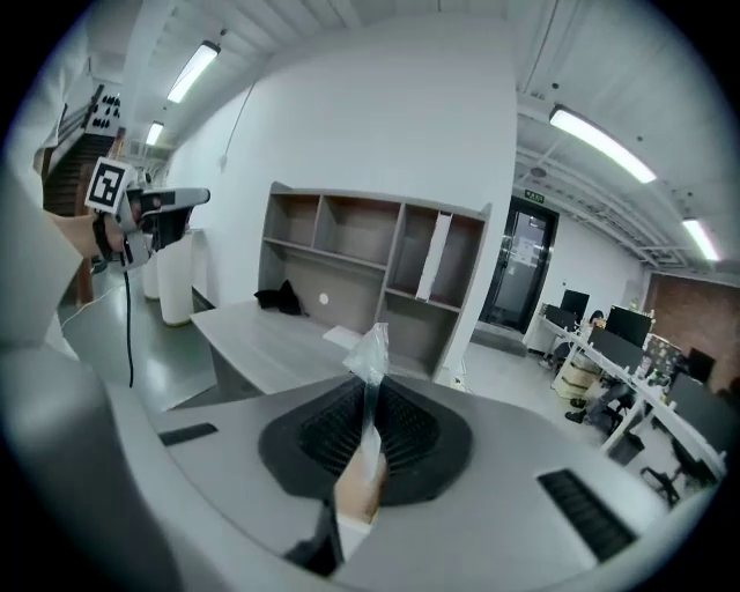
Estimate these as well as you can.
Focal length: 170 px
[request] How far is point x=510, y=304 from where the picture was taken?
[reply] 295.2 cm
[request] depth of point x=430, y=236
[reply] 61.1 cm
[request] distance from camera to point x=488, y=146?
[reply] 47.7 cm
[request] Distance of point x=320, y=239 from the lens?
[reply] 66.4 cm
